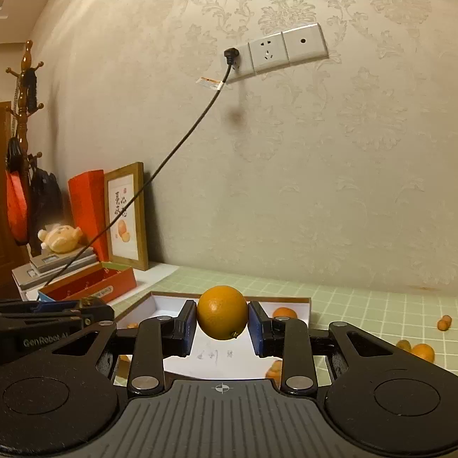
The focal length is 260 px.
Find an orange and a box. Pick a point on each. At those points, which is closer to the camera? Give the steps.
Orange: at (221, 307), depth ~ 12.8 cm
Box: at (102, 282), depth ~ 60.3 cm
Comparison: 12.8 < 60.3
Closer to the camera: orange
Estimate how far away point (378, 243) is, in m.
0.47
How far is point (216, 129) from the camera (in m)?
0.62
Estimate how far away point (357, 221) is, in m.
0.48
